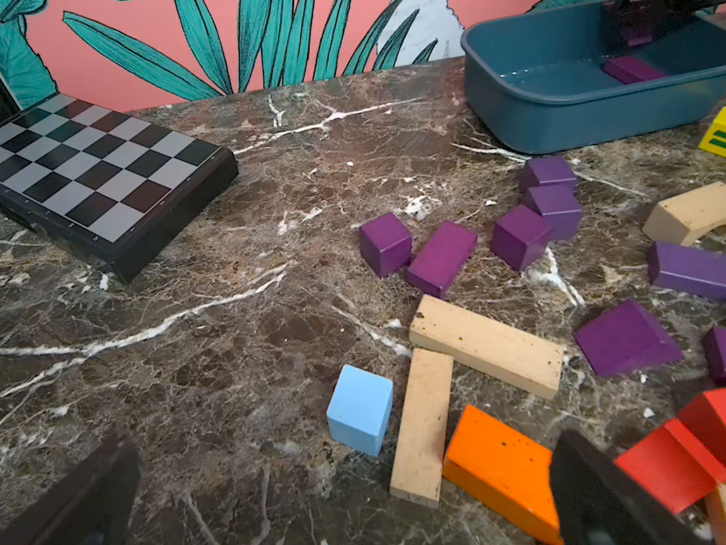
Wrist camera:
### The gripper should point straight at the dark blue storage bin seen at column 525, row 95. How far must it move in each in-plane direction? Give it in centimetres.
15.5 cm right and 1.2 cm up should do it.

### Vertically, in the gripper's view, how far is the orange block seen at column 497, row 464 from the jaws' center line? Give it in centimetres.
Moving 10.2 cm down aligns it.

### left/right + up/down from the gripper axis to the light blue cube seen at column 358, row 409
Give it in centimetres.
In the end effector's frame, pointing the fingers straight at the light blue cube seen at column 358, row 409 calls for a shift of 0.9 cm right and 9.8 cm down.

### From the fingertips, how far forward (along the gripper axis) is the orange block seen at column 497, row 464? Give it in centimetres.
6.7 cm more.

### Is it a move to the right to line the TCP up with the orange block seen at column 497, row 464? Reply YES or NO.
YES

